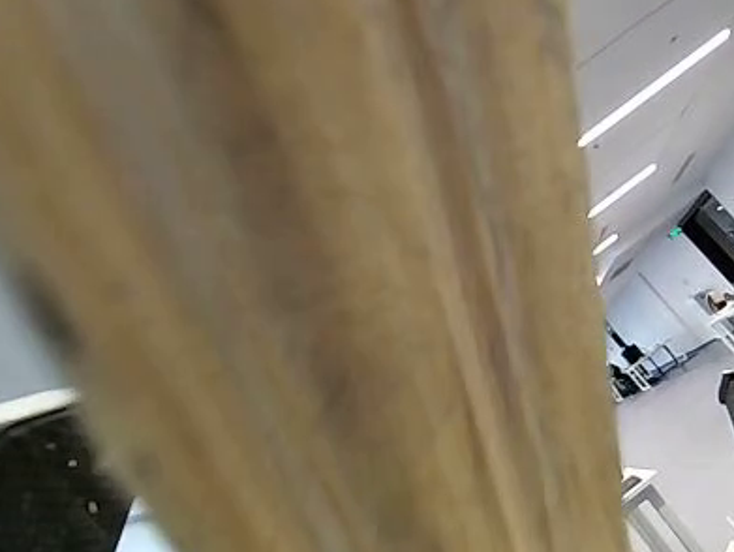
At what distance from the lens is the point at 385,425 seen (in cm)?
5.8

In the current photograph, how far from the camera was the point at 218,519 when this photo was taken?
0.057 m

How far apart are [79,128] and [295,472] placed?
0.114ft

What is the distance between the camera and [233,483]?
0.055 m

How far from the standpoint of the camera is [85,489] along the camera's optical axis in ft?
0.228

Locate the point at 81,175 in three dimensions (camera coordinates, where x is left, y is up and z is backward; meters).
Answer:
(0.023, 0.008, -0.051)

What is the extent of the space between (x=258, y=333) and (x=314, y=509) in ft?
0.062

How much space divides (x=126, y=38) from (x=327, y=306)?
26mm

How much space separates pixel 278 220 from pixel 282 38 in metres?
0.014

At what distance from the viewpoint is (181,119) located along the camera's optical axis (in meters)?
0.051

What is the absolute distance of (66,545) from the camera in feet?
0.220

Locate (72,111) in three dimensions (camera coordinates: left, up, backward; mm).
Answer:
(23, 13, -50)

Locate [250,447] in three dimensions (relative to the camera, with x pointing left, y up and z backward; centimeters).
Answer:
(1.1, -1.7, -5.5)

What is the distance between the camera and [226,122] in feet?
0.167

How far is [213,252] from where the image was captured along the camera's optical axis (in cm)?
5.2

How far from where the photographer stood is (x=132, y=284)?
0.053 m
